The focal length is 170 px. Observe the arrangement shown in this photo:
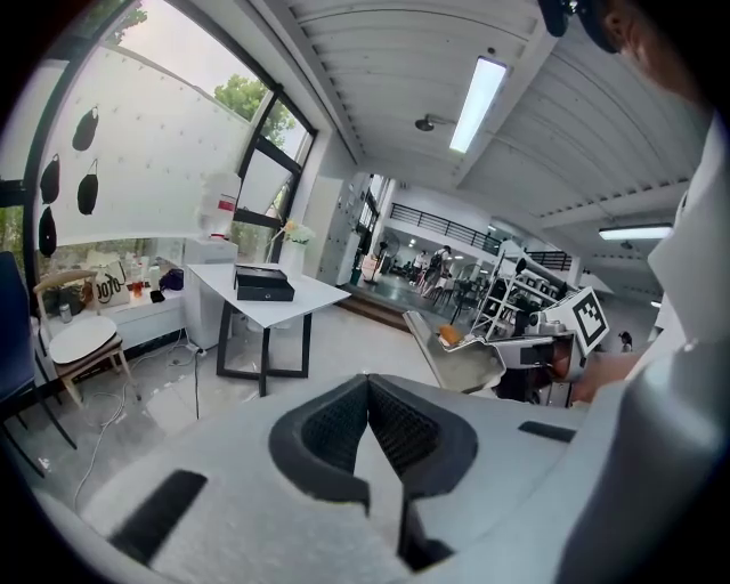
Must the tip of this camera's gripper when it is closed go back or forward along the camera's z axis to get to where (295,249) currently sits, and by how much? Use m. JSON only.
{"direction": "forward", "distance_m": 0.923}

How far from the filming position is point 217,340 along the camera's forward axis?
1.131 metres

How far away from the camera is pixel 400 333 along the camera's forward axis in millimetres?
2696

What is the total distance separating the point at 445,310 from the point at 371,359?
9.094ft

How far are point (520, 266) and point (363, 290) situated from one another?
3.009m

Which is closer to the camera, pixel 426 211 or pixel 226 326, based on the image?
pixel 226 326

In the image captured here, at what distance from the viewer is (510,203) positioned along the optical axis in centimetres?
252.3

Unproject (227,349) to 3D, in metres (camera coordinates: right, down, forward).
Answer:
(-1.152, 0.499, 1.182)

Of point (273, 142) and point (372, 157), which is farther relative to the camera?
point (372, 157)

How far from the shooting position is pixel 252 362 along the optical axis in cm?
118.7

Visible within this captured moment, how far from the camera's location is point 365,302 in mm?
3211

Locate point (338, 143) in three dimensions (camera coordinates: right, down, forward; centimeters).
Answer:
(-41.4, -231.2, 219.9)

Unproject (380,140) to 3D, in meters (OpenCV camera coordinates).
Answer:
(0.265, -2.525, 2.360)

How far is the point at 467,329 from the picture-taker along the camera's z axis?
10.391 ft

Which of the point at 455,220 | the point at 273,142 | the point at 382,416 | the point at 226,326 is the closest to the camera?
the point at 382,416

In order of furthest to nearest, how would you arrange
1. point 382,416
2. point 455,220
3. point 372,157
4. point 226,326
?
1. point 455,220
2. point 372,157
3. point 226,326
4. point 382,416

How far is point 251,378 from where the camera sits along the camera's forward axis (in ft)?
3.368

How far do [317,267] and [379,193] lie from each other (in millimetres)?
3466

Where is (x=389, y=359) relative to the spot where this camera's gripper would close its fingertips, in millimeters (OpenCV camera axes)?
(278, 748, 1778)

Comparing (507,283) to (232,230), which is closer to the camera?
(232,230)

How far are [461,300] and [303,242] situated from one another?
2.828m

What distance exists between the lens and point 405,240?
463.4 centimetres

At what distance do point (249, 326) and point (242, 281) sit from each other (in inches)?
47.05

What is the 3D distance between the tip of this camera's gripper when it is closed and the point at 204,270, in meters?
1.027

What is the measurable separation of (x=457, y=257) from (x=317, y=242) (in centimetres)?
380.9

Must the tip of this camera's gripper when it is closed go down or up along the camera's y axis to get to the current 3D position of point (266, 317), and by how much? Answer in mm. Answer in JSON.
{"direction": "down", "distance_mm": 40}

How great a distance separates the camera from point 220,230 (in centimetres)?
96.7
